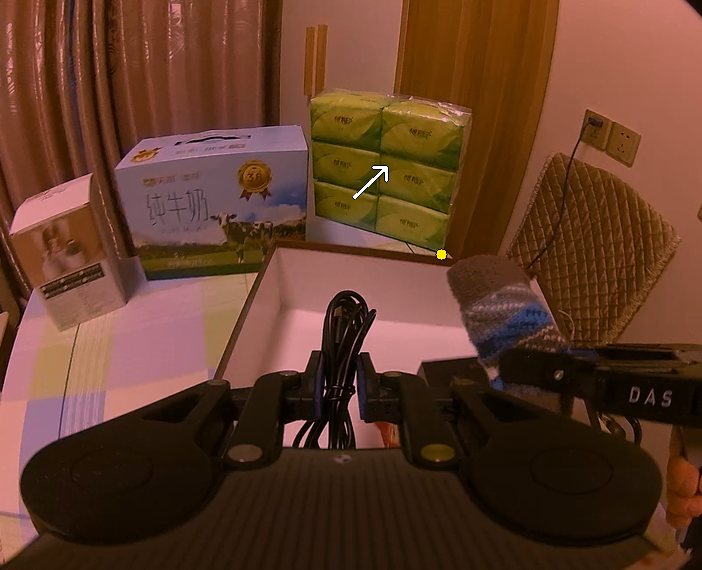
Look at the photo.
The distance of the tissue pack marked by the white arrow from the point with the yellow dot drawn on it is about 7.3 in.
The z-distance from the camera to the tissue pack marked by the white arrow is 20.4 in.
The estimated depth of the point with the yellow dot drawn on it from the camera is 22.9 in.
